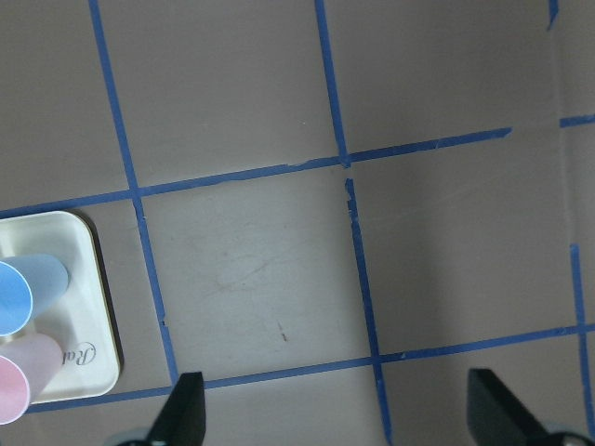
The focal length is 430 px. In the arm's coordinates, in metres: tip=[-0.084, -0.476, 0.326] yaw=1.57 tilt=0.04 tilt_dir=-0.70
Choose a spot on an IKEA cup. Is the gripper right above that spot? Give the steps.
IKEA cup: at (33, 279)
Where the gripper would land: (317, 235)
Error right in the image ~ -0.290 m
Error up in the image ~ -0.031 m
Image right, in the arm's axes = (cos(yaw), sin(yaw)) = (cos(1.57), sin(1.57)) = (0.001, 1.000)
Image up, in the arm's axes = (-sin(yaw), cos(yaw)) = (-1.000, 0.001)
Move = error right * image right + error up * image up = -0.290 * (0.001, 1.000) + (-0.031) * (-1.000, 0.001) = (0.031, -0.290) m
New position = tip + move = (-0.084, -0.476) + (0.031, -0.290) = (-0.053, -0.766) m
Length of the move = sqrt(0.031**2 + (-0.290)**2) = 0.292 m
Lined up (within 0.02 m)? 0.292 >= 0.02, so no
